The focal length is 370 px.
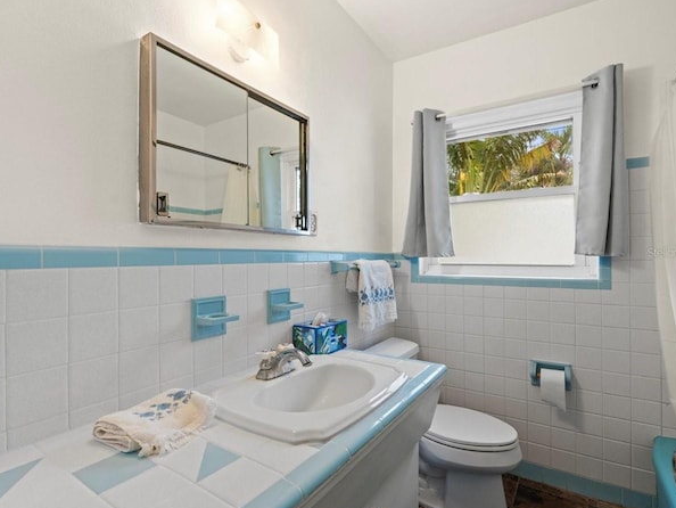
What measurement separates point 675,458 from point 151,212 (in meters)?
1.74

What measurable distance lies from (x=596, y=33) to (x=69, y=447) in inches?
101

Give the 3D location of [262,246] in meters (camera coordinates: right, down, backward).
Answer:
(-0.28, -0.03, -1.37)

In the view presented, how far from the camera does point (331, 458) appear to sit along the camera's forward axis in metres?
0.71

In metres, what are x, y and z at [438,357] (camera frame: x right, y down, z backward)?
(0.59, 0.61, -2.17)

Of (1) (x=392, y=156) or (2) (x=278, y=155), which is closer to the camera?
(2) (x=278, y=155)

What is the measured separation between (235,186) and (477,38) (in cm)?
174

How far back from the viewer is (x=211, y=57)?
1.19m

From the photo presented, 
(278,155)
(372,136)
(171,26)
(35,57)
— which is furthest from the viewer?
(372,136)

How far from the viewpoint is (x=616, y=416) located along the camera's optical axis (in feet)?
5.67

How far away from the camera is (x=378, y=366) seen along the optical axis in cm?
127

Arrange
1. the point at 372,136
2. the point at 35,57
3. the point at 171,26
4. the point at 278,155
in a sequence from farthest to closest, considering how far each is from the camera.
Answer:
the point at 372,136
the point at 278,155
the point at 171,26
the point at 35,57

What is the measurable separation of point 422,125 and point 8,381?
2.07 metres

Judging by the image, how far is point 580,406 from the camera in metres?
1.80

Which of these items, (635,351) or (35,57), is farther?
(635,351)

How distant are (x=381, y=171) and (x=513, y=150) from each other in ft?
2.48

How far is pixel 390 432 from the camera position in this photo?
94 centimetres

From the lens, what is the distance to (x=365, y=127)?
2.06 m

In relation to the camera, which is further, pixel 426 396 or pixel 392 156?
pixel 392 156

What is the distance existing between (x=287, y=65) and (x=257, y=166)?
49cm

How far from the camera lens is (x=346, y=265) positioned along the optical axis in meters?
1.72

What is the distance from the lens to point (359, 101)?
2.00m

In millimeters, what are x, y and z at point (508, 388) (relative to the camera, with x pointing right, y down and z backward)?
(913, 724, -1973)
